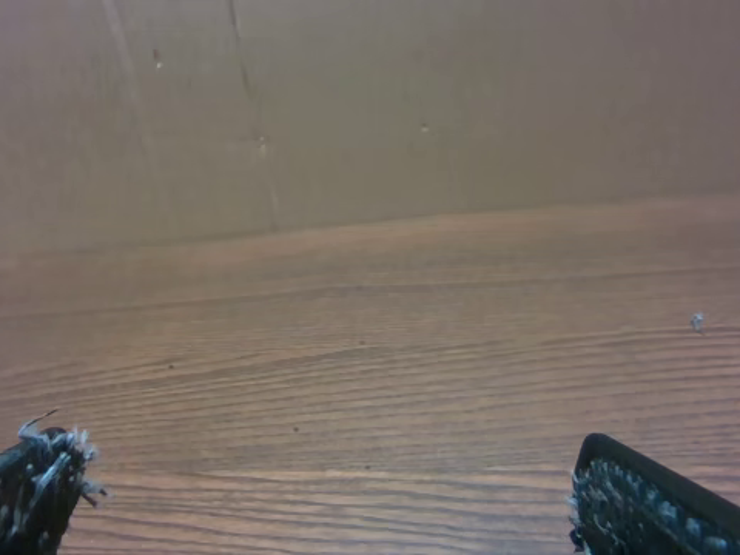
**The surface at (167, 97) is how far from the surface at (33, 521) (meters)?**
Best guess: 0.579 meters.

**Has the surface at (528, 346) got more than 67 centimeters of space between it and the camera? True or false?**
False.

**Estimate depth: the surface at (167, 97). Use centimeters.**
About 56.5 centimeters.

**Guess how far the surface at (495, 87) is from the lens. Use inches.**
About 21.4 inches.

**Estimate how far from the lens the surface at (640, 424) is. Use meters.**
Its depth is about 0.308 meters.

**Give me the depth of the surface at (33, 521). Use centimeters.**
Maybe 7.5 centimeters.

